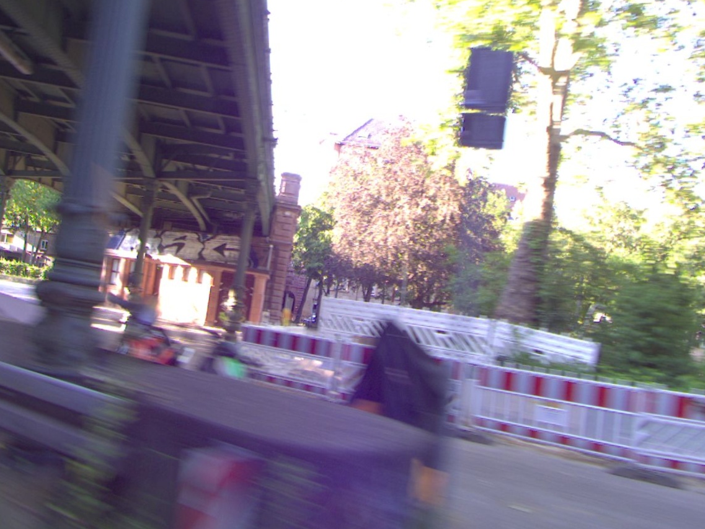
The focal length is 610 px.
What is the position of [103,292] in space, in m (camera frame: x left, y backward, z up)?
(1.49, -3.60, -0.16)

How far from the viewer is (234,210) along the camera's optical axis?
95.6 ft

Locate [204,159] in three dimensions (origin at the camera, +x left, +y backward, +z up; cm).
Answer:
(490, -2017, 334)

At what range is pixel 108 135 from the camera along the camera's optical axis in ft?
12.0

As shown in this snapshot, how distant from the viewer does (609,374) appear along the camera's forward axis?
11.6 metres

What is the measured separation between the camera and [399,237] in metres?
33.8

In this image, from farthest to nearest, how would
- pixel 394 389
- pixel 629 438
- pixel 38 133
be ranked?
pixel 38 133
pixel 629 438
pixel 394 389

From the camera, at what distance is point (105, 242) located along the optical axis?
3653 millimetres

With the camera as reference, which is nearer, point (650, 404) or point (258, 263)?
point (650, 404)

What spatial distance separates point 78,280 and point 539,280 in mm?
12552

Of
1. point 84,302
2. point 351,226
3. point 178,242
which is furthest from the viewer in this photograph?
point 351,226

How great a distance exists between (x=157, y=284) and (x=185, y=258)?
141 inches

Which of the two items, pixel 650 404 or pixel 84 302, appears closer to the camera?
pixel 84 302

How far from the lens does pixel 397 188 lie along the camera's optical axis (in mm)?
36351

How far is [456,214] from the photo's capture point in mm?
34098

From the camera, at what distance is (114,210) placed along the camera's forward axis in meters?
3.79

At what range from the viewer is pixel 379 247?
3386cm

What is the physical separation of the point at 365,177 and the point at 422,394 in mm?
37871

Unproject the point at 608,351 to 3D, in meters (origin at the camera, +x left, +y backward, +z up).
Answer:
(-5.13, -12.43, -1.70)

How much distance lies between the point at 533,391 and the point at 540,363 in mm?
5408

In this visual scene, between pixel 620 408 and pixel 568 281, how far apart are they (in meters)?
7.28

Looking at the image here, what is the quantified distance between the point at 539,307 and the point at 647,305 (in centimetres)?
301
